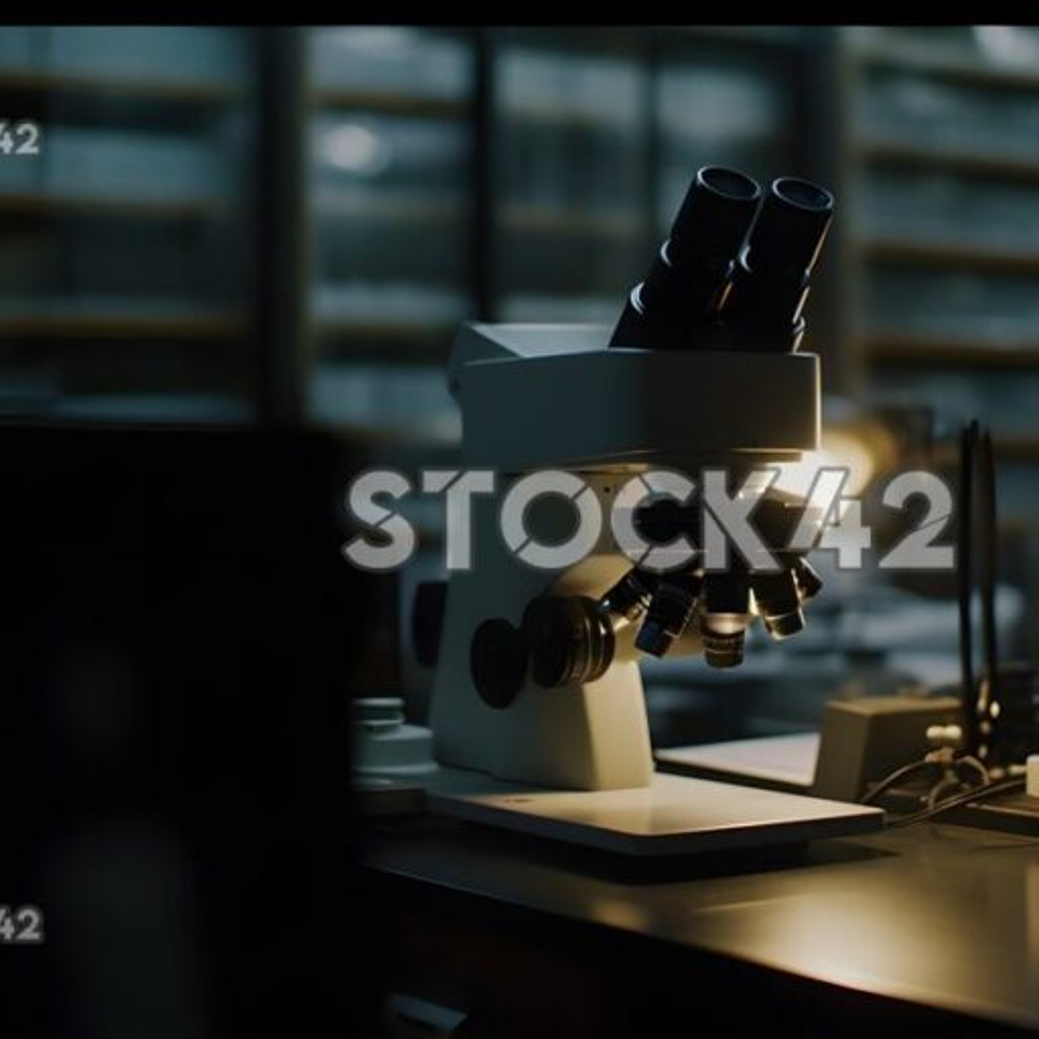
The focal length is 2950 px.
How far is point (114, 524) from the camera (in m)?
1.098
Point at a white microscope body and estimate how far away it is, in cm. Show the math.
Position in the image: (601, 449)
Edges: (494, 774), (648, 350)
Span in the image = √((648 - 494)² + (774 - 350)²) = 451 px
True span ≈ 26.9 cm
Depth = focal length × true span / span in the image = 2950 × 26.9 / 451 = 176.0 cm
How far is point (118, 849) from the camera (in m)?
1.106
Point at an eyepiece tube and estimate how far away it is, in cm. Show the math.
Position in the image: (690, 264)
Edges: (646, 348), (739, 173)
Span in the image = √((739 - 646)² + (348 - 173)²) = 198 px
True span ≈ 11.0 cm
Depth = focal length × true span / span in the image = 2950 × 11.0 / 198 = 163.9 cm
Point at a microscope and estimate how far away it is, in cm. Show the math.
Position in the image: (615, 603)
Edges: (552, 835), (715, 167)
Span in the image = √((715 - 552)² + (835 - 167)²) = 688 px
True span ≈ 39.6 cm
Depth = focal length × true span / span in the image = 2950 × 39.6 / 688 = 169.8 cm
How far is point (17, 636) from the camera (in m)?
1.097
